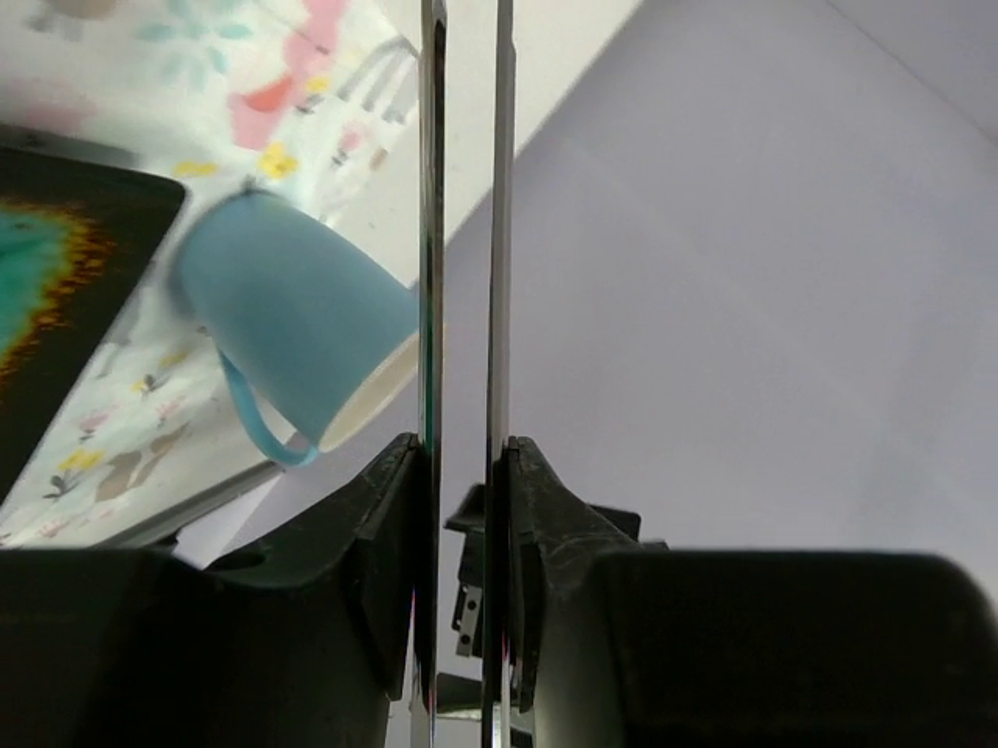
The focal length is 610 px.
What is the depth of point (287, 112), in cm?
25.0
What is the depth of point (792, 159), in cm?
59.7
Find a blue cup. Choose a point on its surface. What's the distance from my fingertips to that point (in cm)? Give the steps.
Where the fingertips would meet: pixel (465, 448), depth ≈ 14.9 cm
Blue cup: pixel (314, 326), depth ≈ 25.2 cm
Ahead = object depth - fingertip depth = 25.2 - 14.9 = 10.3 cm
Right of the fingertips ≈ -6.6 cm
Down from the fingertips ≈ -3.9 cm
Distance = sqrt(ahead^2 + right^2 + down^2) = sqrt(10.3^2 + (-6.6)^2 + (-3.9)^2) = 12.8 cm
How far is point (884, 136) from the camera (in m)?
0.578
